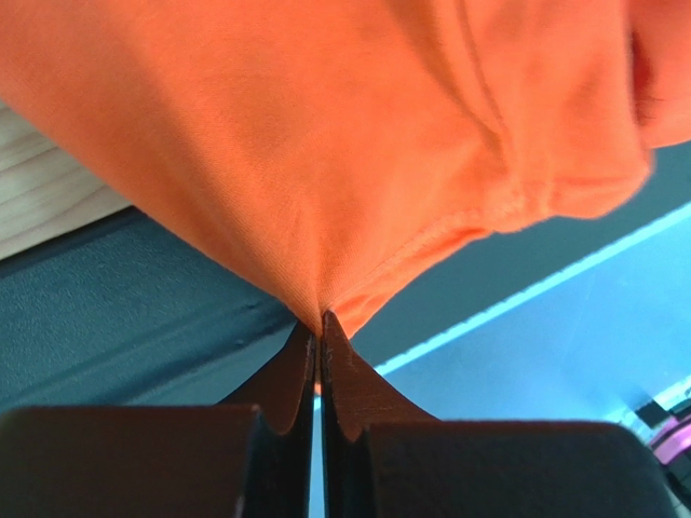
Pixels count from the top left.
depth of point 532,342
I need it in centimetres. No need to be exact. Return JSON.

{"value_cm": 28}

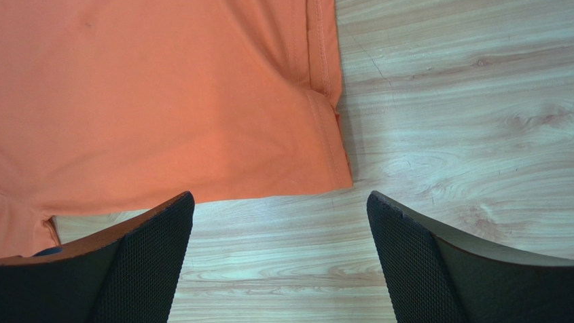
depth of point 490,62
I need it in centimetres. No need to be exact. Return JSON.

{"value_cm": 25}

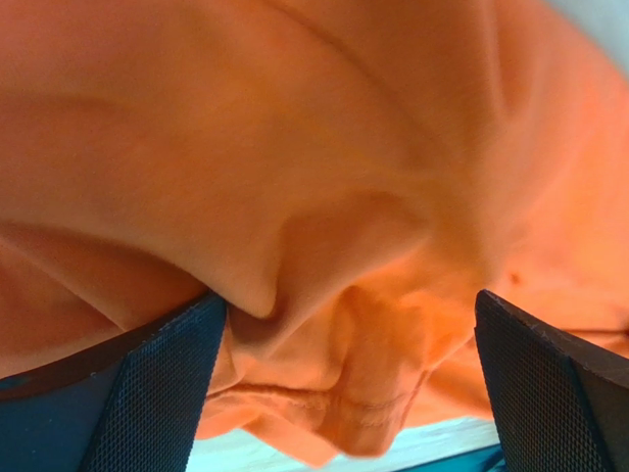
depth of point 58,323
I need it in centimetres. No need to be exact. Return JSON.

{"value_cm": 13}

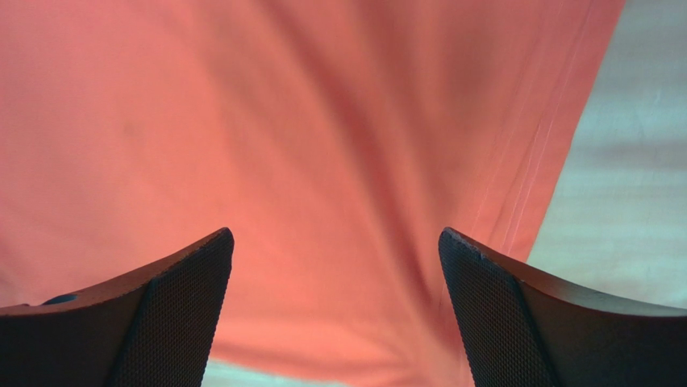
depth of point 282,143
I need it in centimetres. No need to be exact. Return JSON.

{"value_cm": 22}

